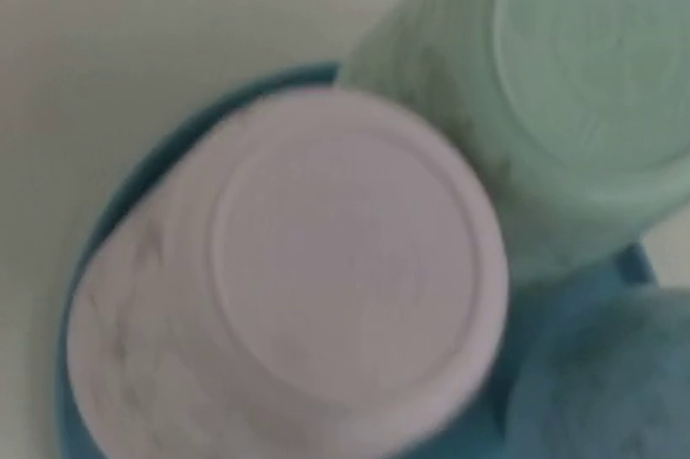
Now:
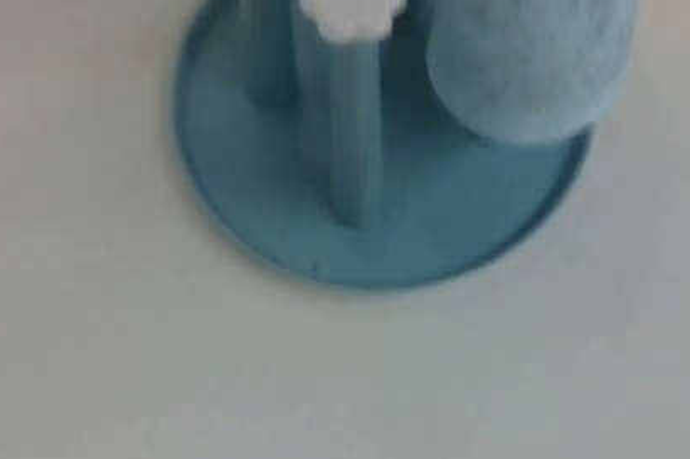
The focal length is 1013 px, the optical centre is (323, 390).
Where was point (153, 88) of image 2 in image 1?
[20, 345]
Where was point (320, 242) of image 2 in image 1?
out of view
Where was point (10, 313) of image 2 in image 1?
out of view
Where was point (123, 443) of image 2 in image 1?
out of view
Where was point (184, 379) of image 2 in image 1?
out of view
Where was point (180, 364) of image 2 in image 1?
out of view
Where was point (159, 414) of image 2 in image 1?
out of view
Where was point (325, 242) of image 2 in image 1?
out of view
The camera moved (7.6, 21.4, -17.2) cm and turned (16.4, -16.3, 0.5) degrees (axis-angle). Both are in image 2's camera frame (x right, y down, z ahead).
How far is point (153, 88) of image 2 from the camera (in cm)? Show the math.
Match in image 1: (20, 345)
Lens distortion: small
Without the rotation = (20, 345) rotated by (-16.4, 16.3, -0.5) degrees = (315, 639)
Parallax in y = 639 - 88 = 551 px
Pixels from centre = 639 - 390 = 249 px
Depth = (focal length * move down - pixels from centre * move ahead) / parallax = (1013 * 21.4 - 249 * (-17.2)) / 551 = (21678.2 - (-4282.8)) / 551 = 25961 / 551 = 47.1 cm
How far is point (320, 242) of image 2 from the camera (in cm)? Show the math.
Match in image 1: out of view, so can't triangulate
Depth: about 44.1 cm
